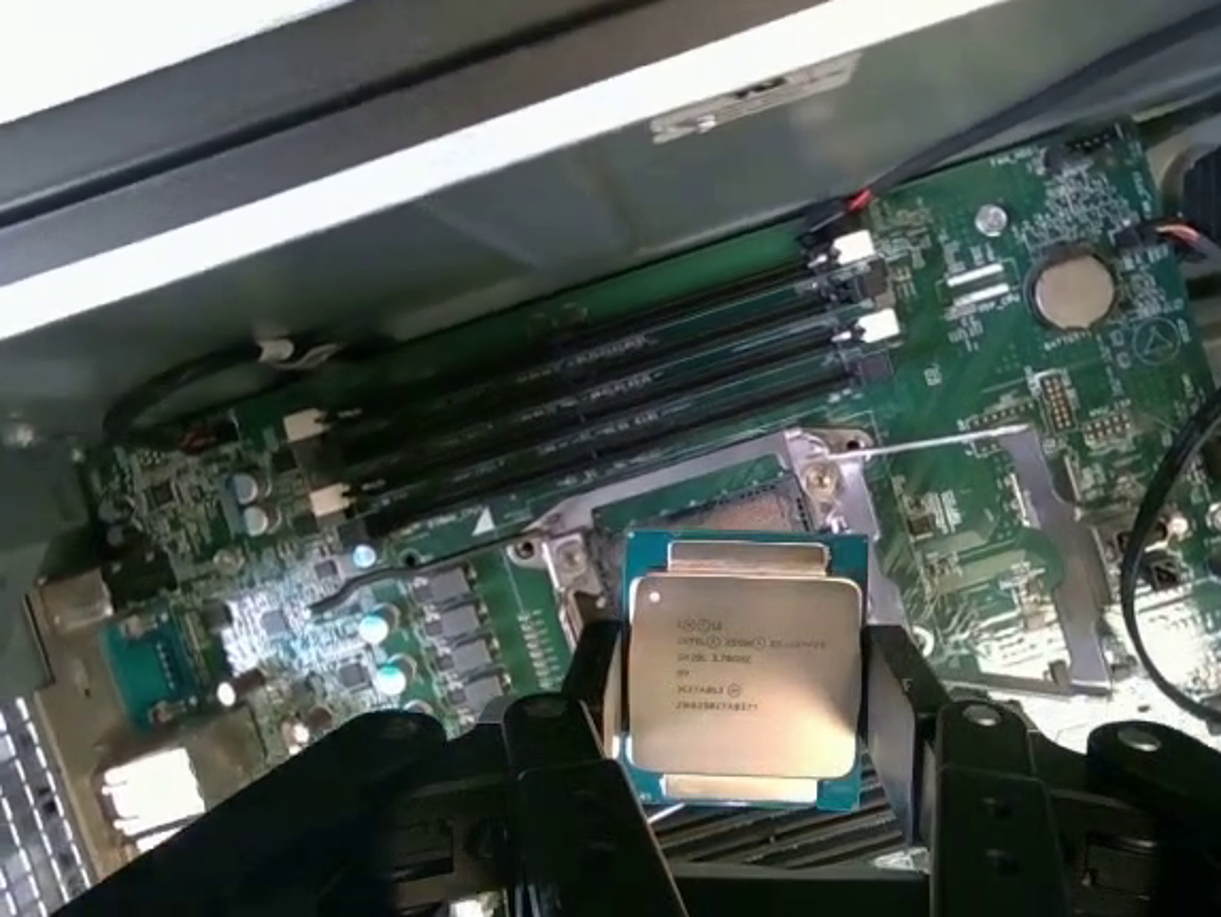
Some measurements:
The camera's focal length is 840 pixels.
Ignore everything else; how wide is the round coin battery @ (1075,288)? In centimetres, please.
Around 2 centimetres.
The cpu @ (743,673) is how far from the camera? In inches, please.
Around 5 inches.
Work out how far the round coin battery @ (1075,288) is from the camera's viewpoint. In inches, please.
Around 9 inches.
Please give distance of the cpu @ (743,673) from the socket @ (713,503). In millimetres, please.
Around 89 millimetres.
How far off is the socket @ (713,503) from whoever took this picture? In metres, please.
Around 0.23 metres.
